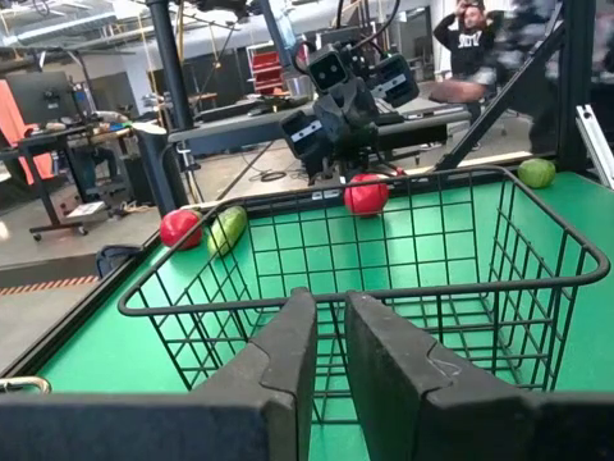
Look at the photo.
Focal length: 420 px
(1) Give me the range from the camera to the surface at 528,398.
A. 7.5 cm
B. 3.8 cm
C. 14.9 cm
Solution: B.
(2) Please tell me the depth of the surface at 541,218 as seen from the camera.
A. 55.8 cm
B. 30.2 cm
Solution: A.
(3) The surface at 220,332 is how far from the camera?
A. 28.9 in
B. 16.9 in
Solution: B.
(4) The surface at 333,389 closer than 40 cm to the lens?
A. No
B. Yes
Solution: B.
